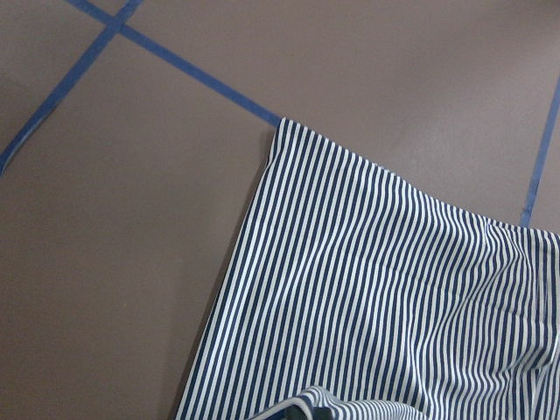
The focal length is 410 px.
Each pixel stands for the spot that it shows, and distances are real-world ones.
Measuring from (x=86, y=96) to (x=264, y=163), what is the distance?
14.6 centimetres

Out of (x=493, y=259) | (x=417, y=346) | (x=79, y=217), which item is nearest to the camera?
(x=79, y=217)

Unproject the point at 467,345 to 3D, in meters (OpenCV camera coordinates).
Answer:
(0.155, 0.110, 0.338)

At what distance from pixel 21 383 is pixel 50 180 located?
0.14 m

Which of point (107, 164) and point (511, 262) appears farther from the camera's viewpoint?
point (511, 262)

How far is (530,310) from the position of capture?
1.169 ft

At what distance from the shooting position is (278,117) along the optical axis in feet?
1.14

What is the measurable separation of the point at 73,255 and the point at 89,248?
0.01 metres

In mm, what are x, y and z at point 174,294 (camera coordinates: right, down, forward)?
(-76, 59, 292)

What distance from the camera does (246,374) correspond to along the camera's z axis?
29.2 cm

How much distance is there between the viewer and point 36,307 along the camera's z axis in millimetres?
270

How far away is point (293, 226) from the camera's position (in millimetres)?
323

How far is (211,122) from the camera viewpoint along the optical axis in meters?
0.33

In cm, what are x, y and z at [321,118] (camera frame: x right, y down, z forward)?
(3.6, -8.2, 35.5)

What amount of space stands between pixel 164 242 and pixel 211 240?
0.113ft

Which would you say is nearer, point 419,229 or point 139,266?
point 139,266

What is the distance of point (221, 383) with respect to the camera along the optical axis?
28.7 centimetres

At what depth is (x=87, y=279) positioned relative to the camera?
0.28m

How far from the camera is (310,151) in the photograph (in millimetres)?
338

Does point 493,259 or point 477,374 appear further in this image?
point 493,259

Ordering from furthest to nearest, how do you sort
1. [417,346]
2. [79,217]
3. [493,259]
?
1. [493,259]
2. [417,346]
3. [79,217]

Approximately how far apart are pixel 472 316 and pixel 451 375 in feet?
0.18

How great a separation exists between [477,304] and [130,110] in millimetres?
328
